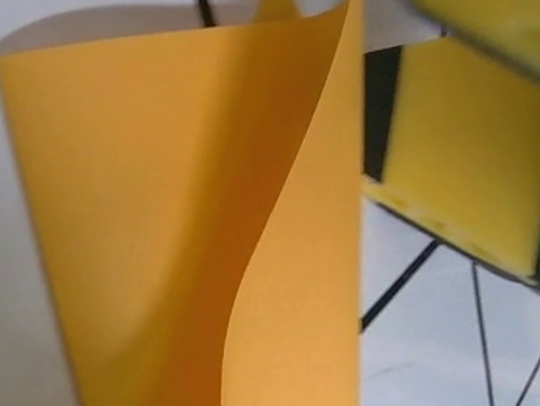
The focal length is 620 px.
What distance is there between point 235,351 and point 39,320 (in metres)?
0.03

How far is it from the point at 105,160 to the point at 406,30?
110 mm

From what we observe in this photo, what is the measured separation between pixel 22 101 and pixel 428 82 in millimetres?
86

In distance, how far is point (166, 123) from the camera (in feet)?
0.33

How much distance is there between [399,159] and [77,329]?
3.08 inches

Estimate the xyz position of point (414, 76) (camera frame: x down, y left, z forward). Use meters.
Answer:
(-0.026, -0.030, 0.136)

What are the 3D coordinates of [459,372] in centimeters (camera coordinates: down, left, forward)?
(5.7, -6.3, 20.9)

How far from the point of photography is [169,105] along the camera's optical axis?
0.10 meters

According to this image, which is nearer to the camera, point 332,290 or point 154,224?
point 154,224

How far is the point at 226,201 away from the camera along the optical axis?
109mm

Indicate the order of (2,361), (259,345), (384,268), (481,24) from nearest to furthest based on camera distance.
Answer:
(481,24), (2,361), (259,345), (384,268)

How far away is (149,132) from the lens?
3.86 inches

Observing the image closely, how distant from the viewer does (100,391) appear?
0.299ft

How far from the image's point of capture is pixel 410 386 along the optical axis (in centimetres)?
18.0

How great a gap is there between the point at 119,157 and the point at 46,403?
0.04m

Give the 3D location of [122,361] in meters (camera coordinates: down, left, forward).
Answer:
(0.025, 0.023, 0.093)

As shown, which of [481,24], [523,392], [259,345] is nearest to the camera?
[481,24]

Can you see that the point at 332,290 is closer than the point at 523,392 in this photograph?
Yes

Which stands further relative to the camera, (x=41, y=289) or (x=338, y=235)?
(x=338, y=235)

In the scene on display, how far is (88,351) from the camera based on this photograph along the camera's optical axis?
9.0 centimetres

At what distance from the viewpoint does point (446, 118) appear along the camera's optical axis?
136 millimetres

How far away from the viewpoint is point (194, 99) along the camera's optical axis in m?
0.10

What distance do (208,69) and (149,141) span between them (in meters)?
0.02
